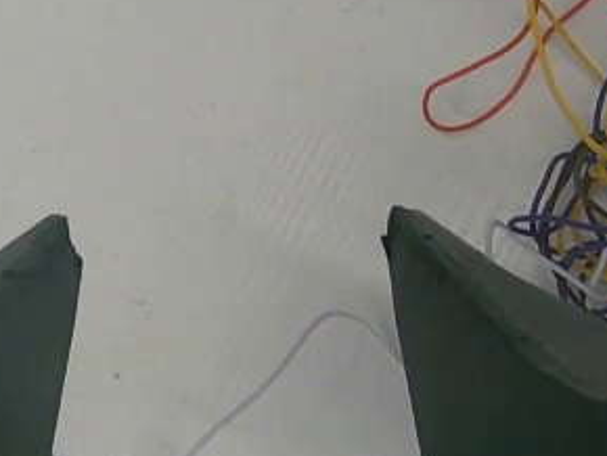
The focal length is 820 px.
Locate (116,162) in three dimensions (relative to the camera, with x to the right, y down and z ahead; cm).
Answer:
(-7.6, -2.7, 32.8)

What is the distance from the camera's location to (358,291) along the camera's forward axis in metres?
0.289

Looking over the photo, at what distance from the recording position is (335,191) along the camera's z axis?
296 mm

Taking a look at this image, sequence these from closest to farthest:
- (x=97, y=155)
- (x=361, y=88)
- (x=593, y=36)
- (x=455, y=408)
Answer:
(x=455, y=408), (x=593, y=36), (x=361, y=88), (x=97, y=155)

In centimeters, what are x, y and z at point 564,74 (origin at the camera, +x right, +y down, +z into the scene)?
(8.6, -5.2, 27.4)

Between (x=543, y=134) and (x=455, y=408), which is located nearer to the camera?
(x=455, y=408)

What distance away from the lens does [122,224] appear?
32.4cm

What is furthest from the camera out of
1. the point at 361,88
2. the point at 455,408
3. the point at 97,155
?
the point at 97,155

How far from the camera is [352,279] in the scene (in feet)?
0.953

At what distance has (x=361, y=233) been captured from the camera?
29.1cm

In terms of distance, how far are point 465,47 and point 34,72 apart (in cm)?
18.6

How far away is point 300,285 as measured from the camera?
296 millimetres

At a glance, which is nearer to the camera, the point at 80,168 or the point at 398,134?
the point at 398,134

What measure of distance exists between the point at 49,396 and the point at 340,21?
0.693 ft

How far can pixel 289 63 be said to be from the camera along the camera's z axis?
30.8 centimetres

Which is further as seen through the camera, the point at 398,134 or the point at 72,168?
the point at 72,168

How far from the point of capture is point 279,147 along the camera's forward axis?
1.001 ft

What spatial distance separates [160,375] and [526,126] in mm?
160

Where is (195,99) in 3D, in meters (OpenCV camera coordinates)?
(-0.043, -0.051, 0.319)

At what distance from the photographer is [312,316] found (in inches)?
11.57

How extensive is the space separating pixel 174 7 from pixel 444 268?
9.62 inches

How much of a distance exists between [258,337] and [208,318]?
0.021 m
